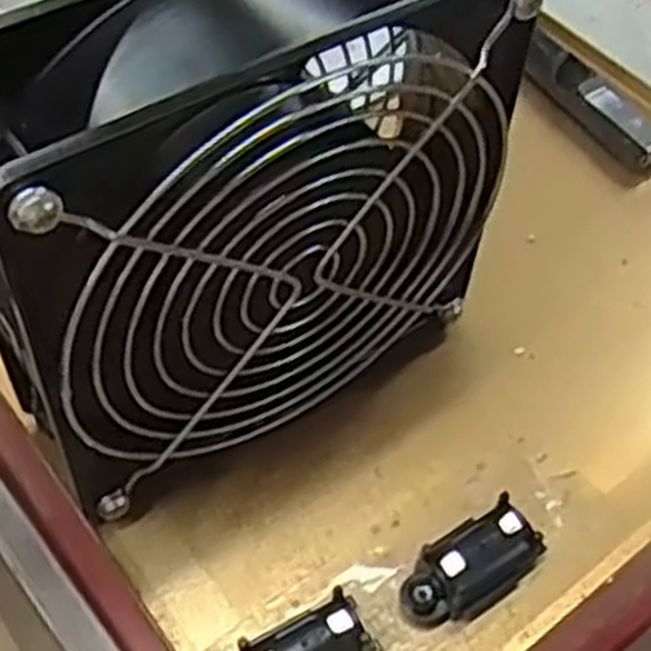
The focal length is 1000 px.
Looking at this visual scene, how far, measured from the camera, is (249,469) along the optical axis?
10.27 inches

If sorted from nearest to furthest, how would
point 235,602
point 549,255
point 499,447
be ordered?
point 235,602
point 499,447
point 549,255

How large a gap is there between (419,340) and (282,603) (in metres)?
0.086

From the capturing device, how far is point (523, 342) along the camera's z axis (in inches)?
11.29

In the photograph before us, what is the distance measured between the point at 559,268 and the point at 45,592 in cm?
17.6

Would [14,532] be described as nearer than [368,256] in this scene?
No

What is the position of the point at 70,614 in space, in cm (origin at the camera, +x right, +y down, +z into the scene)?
(-7.0, 7.9, 28.0)

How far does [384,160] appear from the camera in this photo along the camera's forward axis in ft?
0.686

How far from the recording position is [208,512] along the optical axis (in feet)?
0.830

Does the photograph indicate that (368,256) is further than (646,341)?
No

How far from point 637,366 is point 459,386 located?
51 millimetres

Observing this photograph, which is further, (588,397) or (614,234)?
(614,234)

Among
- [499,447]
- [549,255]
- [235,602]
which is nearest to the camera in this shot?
[235,602]

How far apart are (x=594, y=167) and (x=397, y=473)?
133 millimetres

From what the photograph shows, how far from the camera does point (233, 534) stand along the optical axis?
25.1cm

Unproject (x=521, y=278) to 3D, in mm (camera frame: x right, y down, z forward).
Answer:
(59, -14, 301)

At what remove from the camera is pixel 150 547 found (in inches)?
9.72

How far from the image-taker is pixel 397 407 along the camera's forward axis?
0.276 m

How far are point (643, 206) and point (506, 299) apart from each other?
65 mm

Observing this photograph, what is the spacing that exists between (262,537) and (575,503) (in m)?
0.080

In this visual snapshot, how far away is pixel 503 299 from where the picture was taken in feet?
0.971

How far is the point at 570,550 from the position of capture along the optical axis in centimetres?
24.9

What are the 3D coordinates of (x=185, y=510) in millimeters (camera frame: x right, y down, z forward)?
(-35, 46, 252)
